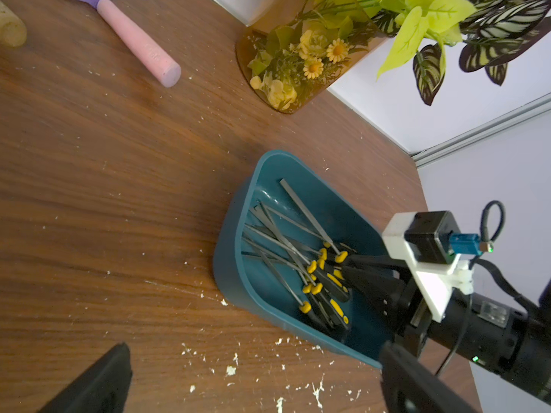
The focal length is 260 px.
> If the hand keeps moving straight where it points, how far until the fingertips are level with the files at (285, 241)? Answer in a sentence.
The axial distance from the jaws to the files at (285, 241) is 19.9 cm.
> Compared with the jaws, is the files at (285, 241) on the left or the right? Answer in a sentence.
For alignment with the files at (285, 241), the direction of travel is right.
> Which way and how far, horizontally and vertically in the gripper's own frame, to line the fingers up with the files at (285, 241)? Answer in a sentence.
The alignment correction needed for the files at (285, 241) in the gripper's own frame is 4.1 cm to the right and 9.2 cm down.
